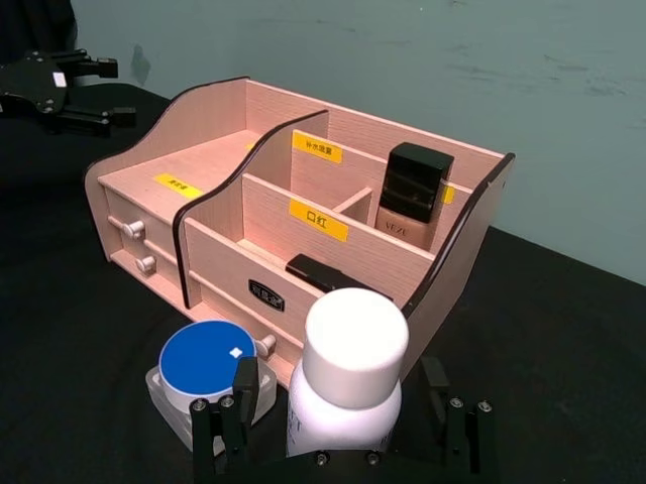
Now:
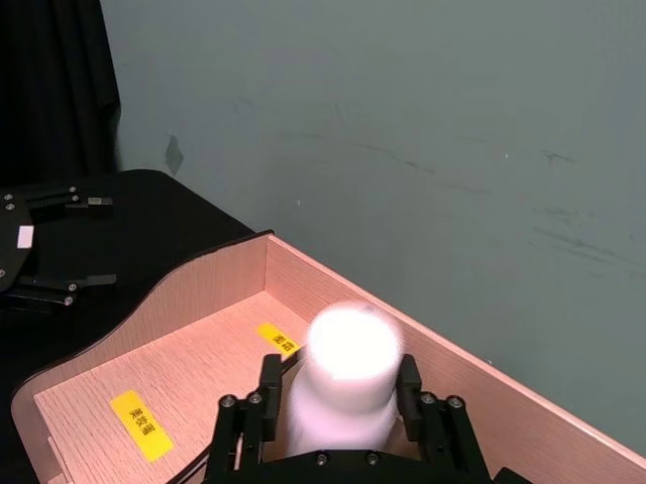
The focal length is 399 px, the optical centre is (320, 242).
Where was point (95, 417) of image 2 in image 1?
[145, 184]
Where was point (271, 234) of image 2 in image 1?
[247, 79]
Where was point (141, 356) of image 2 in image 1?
[166, 160]
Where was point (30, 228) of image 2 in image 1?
[61, 74]
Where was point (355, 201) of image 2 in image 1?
[311, 73]
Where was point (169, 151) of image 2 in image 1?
[134, 63]
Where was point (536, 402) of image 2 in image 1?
[431, 136]
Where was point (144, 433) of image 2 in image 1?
[182, 188]
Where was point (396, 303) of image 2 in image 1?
hidden
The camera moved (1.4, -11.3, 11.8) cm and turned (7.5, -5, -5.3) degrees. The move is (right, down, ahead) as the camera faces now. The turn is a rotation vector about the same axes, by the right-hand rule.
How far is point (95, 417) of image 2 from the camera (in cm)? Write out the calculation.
Same point in image 1: (145, 184)
Lens distortion: small
Without the rotation = (145, 184) rotated by (-7.5, 5, 5.3) degrees = (190, 224)
Shift in y = 224 - 417 = -193 px
Pixels from centre = 224 - 242 = -18 px
Depth = (focal length * move down - pixels from centre * move ahead) / shift = (399 * (-11.3) - (-18) * 11.8) / (-193) = (-4508.7 - (-212.4)) / (-193) = -4296.3 / (-193) = 22.3 cm
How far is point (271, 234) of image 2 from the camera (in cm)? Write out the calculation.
Same point in image 1: (247, 79)
Lens distortion: small
Without the rotation = (247, 79) rotated by (-7.5, 5, 5.3) degrees = (297, 134)
Shift in y = 134 - 234 = -100 px
Pixels from centre = 134 - 242 = -108 px
Depth = (focal length * move down - pixels from centre * move ahead) / shift = (399 * (-11.3) - (-108) * 11.8) / (-100) = (-4508.7 - (-1274.4)) / (-100) = -3234.3 / (-100) = 32.3 cm
